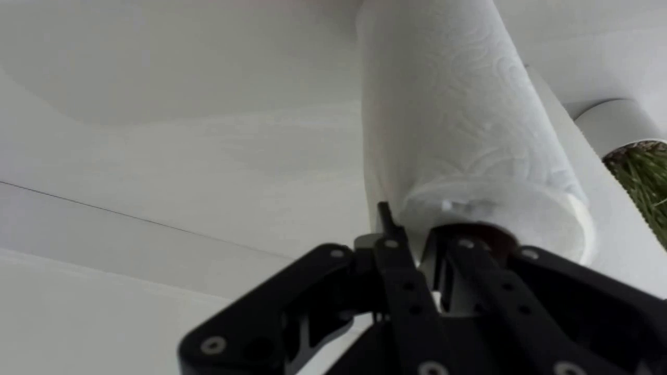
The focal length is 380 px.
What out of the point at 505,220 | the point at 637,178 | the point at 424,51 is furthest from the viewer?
the point at 637,178

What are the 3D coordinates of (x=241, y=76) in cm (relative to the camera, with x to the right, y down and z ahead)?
(-10.4, -12.4, 42.1)

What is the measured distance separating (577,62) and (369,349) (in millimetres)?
403

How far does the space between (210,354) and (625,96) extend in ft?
1.574

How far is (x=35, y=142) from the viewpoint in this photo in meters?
0.509

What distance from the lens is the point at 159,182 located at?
1.818 feet

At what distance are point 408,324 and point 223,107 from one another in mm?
415

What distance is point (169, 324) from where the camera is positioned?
1.834 ft

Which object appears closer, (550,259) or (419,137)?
(550,259)

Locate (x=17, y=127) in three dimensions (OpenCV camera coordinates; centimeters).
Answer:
(-40.7, -7.9, 49.0)

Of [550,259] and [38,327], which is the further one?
[38,327]

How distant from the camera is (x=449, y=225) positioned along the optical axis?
145 mm

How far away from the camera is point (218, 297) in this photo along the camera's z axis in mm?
596

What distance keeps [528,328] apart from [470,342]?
0.043ft

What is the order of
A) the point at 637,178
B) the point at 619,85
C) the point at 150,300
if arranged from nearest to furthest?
the point at 637,178 → the point at 619,85 → the point at 150,300

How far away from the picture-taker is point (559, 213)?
0.139m

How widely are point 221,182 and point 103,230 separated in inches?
8.49

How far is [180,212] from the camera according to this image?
23.77 inches

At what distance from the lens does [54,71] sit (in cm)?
43.2

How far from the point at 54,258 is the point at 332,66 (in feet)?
1.572

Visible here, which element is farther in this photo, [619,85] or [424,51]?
[619,85]

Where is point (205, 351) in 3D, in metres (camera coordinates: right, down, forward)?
(-0.028, 0.035, 0.082)

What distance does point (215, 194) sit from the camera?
56.7 cm
